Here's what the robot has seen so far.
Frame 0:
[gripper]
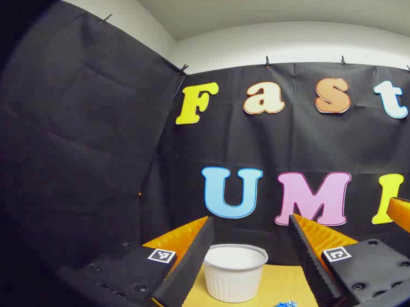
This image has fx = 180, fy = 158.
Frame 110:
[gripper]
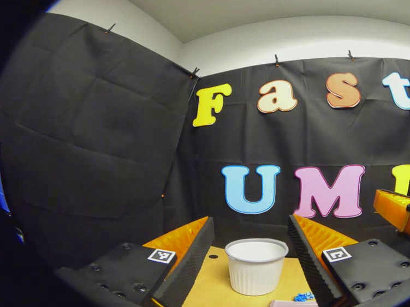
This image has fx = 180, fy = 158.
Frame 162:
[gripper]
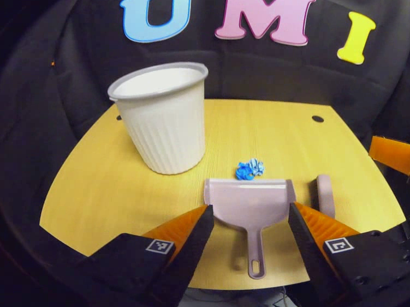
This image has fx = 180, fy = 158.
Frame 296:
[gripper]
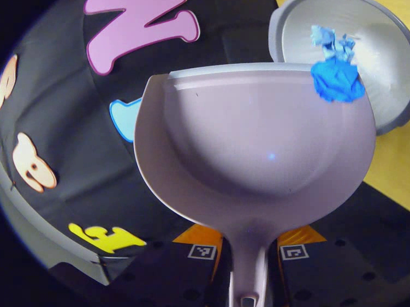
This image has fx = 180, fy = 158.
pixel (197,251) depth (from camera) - 0.077 m.
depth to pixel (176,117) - 0.148 m.
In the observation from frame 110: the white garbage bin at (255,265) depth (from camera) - 0.410 m.
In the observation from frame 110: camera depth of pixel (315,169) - 0.685 m.
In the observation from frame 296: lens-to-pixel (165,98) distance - 0.151 m.
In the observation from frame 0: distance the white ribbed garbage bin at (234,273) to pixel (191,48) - 2.164 m.
